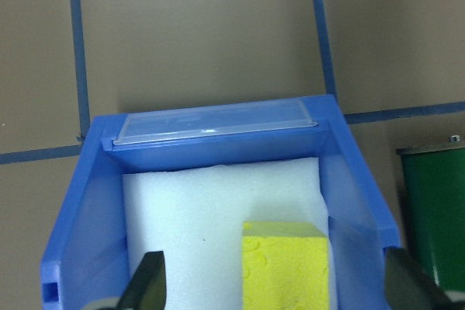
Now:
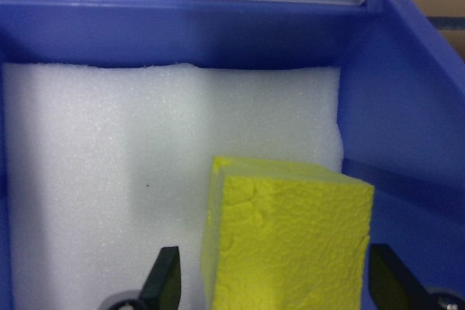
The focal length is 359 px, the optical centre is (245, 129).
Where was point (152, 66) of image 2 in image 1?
[202, 167]
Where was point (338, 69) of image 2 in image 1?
[317, 158]
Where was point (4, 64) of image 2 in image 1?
[123, 174]
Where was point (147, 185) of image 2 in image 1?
[204, 239]
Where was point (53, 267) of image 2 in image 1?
hidden
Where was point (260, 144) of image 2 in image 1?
[271, 210]
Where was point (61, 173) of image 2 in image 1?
[155, 235]
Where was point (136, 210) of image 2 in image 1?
[198, 255]
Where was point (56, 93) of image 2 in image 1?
[150, 189]
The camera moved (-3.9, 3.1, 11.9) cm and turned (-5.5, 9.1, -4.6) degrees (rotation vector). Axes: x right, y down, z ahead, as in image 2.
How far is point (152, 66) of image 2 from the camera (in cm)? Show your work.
In image 1: (202, 167)
Lens distortion: small
Corrected for the turn = (202, 167) rotated by (5.5, -9.1, 4.6) degrees = (141, 127)
Disparity in y = 127 - 66 = 61 px
Pixels from centre = 127 - 129 = -2 px
Depth = (focal length * move down - pixels from centre * move ahead) / disparity = (359 * 3.1 - (-2) * 11.9) / 61 = (1112.9 - (-23.8)) / 61 = 1136.7 / 61 = 18.6 cm
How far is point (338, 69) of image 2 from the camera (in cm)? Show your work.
In image 1: (317, 158)
Lens distortion: small
Corrected for the turn = (317, 158) rotated by (5.5, -9.1, 4.6) degrees = (258, 127)
Disparity in x = 258 - 338 = -80 px
Pixels from centre = 258 - 245 = 13 px
Depth = (focal length * move right - pixels from centre * move ahead) / disparity = (359 * (-3.9) - 13 * 11.9) / (-80) = (-1400.1 - 154.7) / (-80) = -1554.8 / (-80) = 19.4 cm
